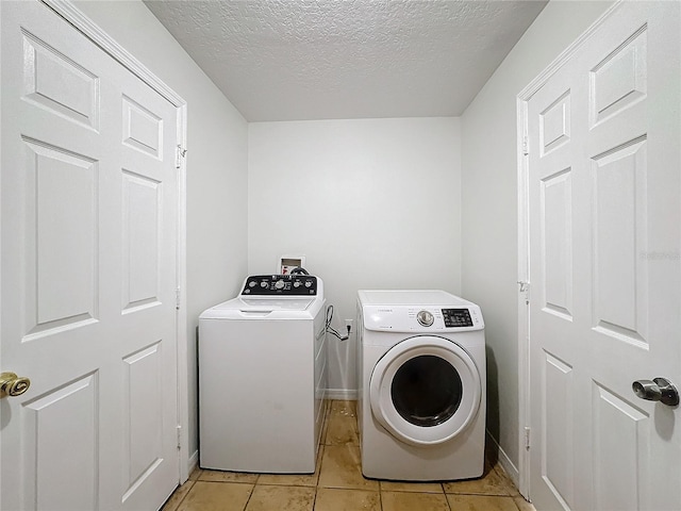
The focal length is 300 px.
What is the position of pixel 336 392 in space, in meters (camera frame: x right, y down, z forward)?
(-0.03, 1.19, 2.63)

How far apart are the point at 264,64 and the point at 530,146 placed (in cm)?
156

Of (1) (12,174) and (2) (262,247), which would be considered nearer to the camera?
(1) (12,174)

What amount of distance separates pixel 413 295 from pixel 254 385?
116 cm

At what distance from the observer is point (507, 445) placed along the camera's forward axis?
173cm

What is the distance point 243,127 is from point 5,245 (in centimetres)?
202

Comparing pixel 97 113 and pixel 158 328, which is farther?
pixel 158 328

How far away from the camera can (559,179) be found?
1.29 m

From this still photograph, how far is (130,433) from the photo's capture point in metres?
1.27

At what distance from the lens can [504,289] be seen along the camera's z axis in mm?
1761

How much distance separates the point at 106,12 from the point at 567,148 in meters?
1.85

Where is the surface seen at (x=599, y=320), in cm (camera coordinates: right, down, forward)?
(91, 23, 106)

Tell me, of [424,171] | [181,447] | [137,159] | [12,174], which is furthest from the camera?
[424,171]

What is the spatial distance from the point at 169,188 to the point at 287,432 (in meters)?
1.45

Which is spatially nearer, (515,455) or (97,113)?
(97,113)

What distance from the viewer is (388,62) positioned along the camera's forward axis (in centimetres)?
180

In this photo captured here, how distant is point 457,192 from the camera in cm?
256

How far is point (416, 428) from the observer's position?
5.30 ft

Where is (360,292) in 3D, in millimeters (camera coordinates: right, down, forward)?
(148, 276, 2275)

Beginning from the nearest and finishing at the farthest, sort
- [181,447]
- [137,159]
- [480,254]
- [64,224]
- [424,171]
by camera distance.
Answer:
[64,224] < [137,159] < [181,447] < [480,254] < [424,171]

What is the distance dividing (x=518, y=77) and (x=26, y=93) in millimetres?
2042

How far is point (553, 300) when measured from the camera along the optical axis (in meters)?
1.33

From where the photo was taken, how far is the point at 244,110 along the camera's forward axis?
242 cm
